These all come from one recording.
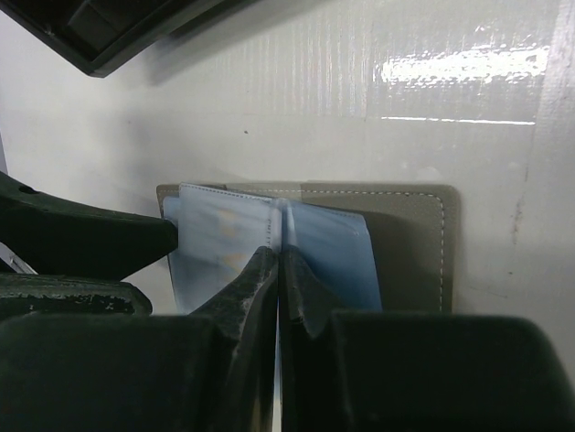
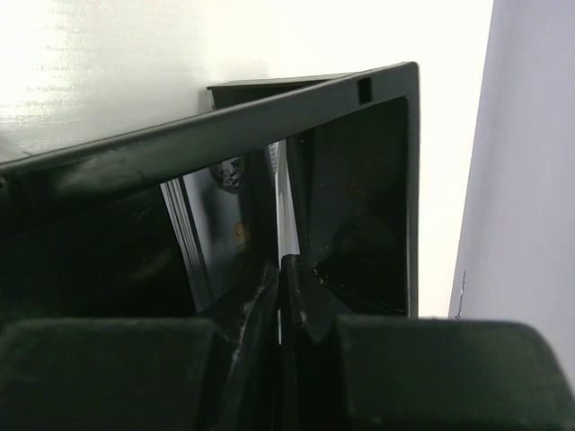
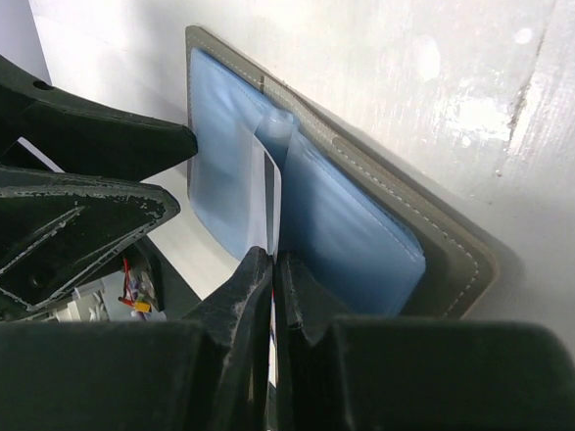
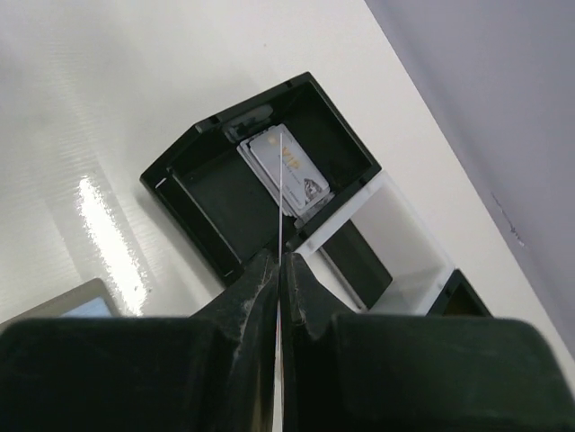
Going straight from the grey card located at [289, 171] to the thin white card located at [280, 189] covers 2.6 centimeters.
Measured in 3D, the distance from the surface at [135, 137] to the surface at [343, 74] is 29.9 centimeters.
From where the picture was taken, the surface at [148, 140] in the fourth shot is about 31.9 centimeters away.
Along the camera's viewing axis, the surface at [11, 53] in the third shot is 52.5 centimeters out.
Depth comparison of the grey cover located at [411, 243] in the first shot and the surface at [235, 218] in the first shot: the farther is the surface at [235, 218] in the first shot.
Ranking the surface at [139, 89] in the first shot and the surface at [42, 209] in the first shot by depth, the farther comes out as the surface at [139, 89] in the first shot.
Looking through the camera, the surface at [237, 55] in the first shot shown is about 15.4 centimeters away.
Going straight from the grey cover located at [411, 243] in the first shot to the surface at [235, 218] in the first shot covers 7.9 centimeters.
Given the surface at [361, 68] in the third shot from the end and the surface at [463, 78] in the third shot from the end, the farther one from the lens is the surface at [463, 78] in the third shot from the end.
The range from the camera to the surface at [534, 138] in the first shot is 9.1 centimeters.
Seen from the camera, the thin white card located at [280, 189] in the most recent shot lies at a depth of 35.7 centimeters.
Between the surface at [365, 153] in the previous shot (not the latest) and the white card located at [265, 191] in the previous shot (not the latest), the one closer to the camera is the surface at [365, 153] in the previous shot (not the latest).
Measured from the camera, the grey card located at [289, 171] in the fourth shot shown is 37.0 centimeters away.
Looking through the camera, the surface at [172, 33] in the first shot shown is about 18.1 centimeters away.
